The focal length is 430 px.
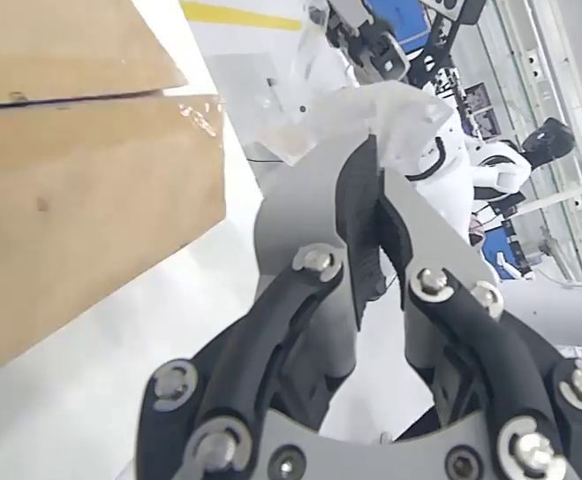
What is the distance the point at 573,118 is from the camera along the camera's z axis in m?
7.085

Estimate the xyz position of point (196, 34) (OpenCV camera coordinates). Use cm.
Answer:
(-44.3, -93.3, 190.6)

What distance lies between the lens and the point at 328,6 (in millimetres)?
334

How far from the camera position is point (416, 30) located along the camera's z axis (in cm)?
667.2

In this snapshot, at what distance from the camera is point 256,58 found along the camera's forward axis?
2.392m

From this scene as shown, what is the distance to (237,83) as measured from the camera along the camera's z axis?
6.919 feet

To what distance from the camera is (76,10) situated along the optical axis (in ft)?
0.997

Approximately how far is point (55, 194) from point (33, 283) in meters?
0.052

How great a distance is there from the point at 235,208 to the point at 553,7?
28.736 feet

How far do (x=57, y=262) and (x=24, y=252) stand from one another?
2.1 cm

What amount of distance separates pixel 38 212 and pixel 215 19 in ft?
7.074

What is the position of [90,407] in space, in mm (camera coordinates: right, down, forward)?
(-184, 153, 457)

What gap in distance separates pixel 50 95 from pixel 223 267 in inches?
16.78

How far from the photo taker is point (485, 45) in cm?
717.9

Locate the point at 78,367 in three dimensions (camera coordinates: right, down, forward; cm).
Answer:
(-19.7, 11.7, 45.8)

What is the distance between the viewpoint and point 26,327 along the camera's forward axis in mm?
255

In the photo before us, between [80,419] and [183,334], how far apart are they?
0.484 feet

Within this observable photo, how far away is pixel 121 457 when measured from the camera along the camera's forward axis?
46.4cm
